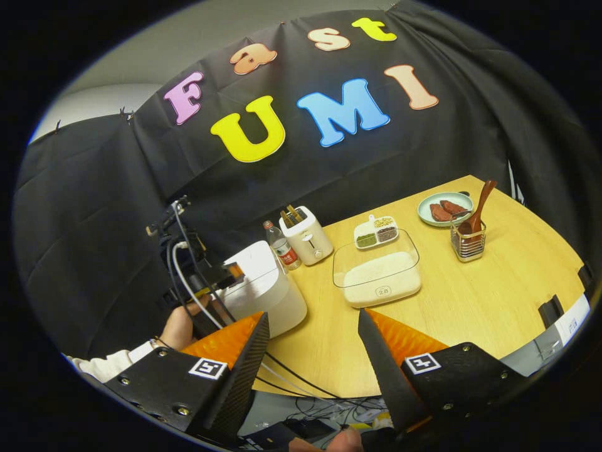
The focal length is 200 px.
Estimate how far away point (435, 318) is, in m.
0.322
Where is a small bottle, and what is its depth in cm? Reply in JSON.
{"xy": [276, 240], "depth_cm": 69.2}
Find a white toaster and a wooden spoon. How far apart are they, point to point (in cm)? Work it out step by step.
White toaster: at (306, 237), depth ≈ 66.0 cm
Wooden spoon: at (471, 225), depth ≈ 36.2 cm
Offset in the image plane ≈ 39.6 cm
Depth offset = 66.0 - 36.2 = 29.8 cm
Straight-line distance = √(offset in the image plane² + depth offset²) = √(39.6² + 29.8²) = 49.6 cm
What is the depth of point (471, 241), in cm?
36.6
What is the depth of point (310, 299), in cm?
57.2
